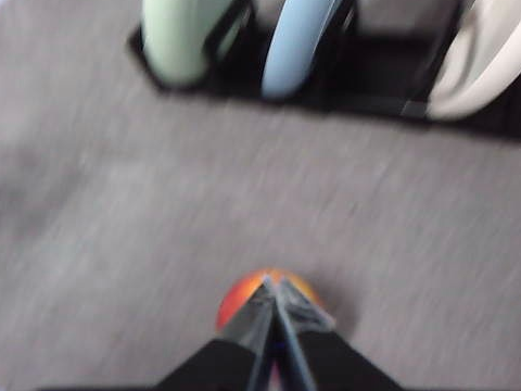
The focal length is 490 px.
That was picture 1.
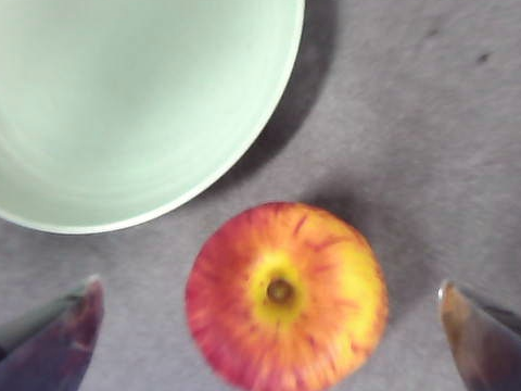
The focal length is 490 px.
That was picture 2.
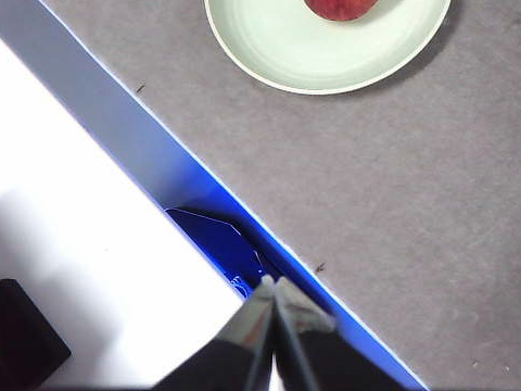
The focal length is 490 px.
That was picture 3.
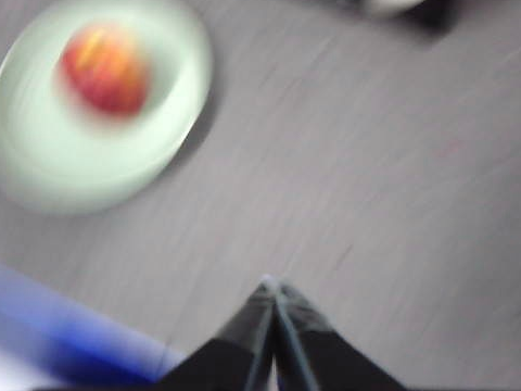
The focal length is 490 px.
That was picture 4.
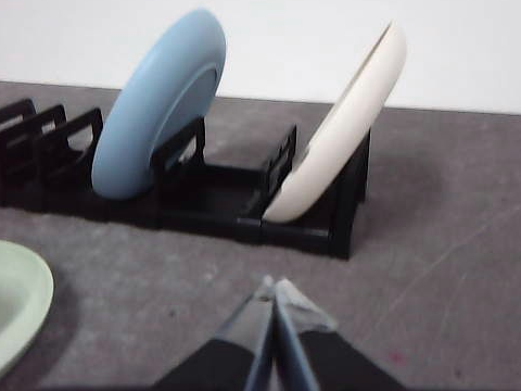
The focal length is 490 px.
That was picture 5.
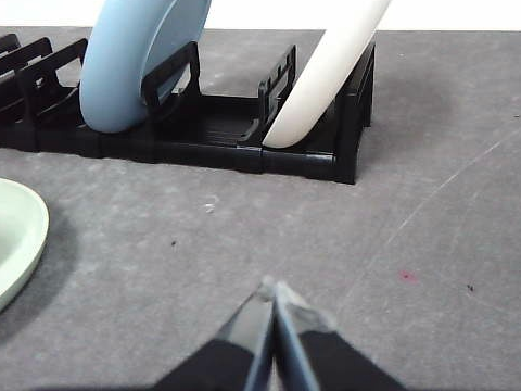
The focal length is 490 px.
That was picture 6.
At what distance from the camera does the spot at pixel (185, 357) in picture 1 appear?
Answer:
38.6 cm
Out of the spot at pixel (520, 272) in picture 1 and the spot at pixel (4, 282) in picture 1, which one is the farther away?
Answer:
the spot at pixel (4, 282) in picture 1
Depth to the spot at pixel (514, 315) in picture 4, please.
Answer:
38.3 cm
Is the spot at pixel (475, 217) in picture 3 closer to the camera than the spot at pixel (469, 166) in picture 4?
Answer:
yes
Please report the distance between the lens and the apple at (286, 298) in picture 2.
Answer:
16.2 cm
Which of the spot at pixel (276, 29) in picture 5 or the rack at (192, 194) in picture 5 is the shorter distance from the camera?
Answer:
the rack at (192, 194) in picture 5
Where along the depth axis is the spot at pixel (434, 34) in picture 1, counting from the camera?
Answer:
48.9 cm
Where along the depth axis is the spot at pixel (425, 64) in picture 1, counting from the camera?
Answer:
43.7 cm
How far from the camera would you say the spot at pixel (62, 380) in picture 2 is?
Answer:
11.0 cm
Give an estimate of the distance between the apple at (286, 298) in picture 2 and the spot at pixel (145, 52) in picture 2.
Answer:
15.4 cm
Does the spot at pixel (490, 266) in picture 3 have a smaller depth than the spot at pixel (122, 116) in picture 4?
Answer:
yes
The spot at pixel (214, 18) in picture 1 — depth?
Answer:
49.7 cm
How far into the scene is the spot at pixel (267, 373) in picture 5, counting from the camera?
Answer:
11.7 cm
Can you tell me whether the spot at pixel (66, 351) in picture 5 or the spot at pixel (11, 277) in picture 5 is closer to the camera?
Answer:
the spot at pixel (66, 351) in picture 5
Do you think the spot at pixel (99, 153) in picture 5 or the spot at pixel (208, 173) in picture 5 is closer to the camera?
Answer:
the spot at pixel (99, 153) in picture 5
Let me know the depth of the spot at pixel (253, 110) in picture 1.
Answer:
52.8 cm
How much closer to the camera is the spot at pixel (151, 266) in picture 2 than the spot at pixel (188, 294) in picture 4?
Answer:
17.5 cm
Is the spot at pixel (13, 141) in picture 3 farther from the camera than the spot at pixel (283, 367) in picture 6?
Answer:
yes
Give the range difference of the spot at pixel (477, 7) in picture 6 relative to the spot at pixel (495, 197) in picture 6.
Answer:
31.1 cm
